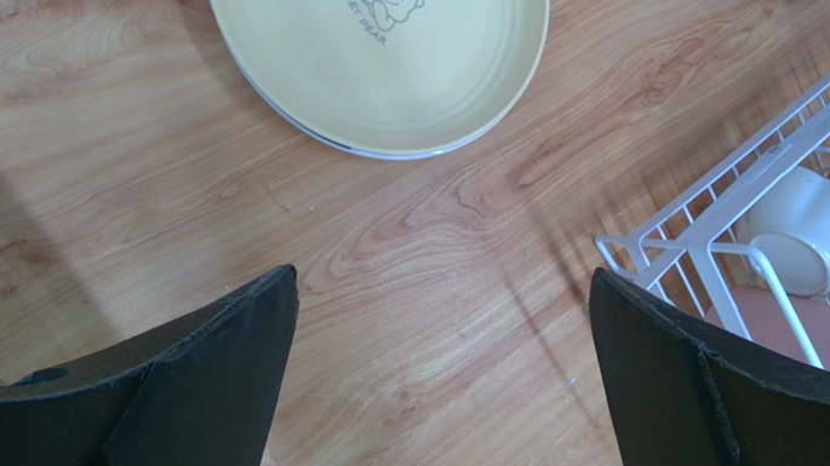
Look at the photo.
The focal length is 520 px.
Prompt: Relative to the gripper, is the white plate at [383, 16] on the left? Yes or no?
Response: Yes

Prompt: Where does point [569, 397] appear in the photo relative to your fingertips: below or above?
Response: Below

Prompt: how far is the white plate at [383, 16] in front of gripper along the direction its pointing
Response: 213 mm

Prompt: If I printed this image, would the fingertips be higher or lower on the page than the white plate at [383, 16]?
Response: Lower

